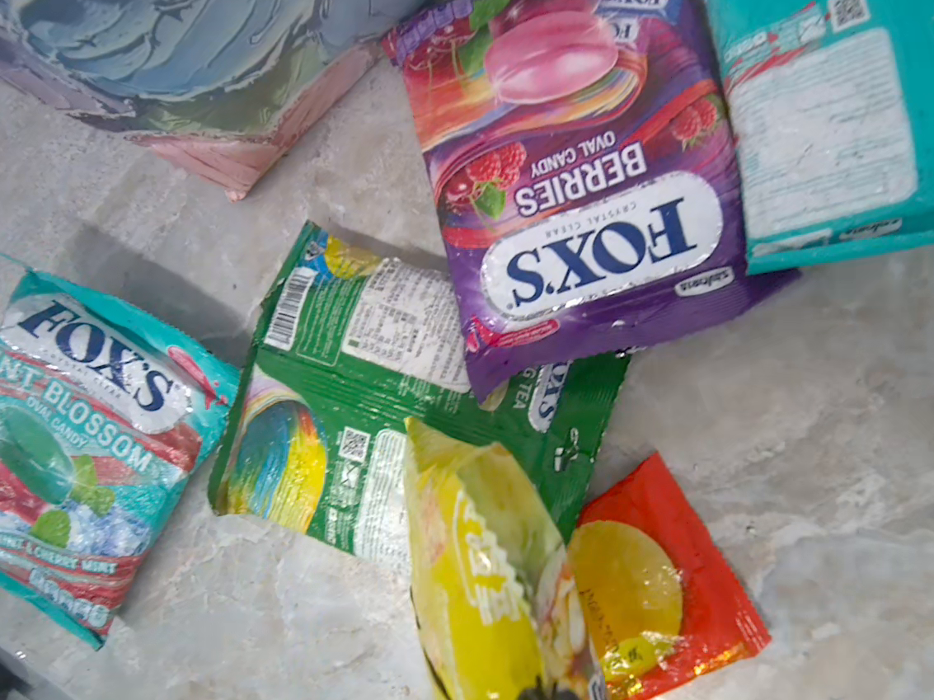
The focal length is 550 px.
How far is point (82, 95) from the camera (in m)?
0.180
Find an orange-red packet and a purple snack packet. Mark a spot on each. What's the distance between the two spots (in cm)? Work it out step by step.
Orange-red packet: pixel (666, 605), depth ≈ 22.6 cm
Purple snack packet: pixel (567, 104), depth ≈ 22.0 cm
Difference across the image ≈ 19.3 cm
Depth difference = 22.6 - 22.0 = 0.6 cm
Total distance = √(difference across the image² + depth difference²) = √(19.3² + 0.6²) = 19.3 cm
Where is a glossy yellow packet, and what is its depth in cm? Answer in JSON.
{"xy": [501, 626], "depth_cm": 9.0}
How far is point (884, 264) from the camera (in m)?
0.224
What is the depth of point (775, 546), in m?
0.232
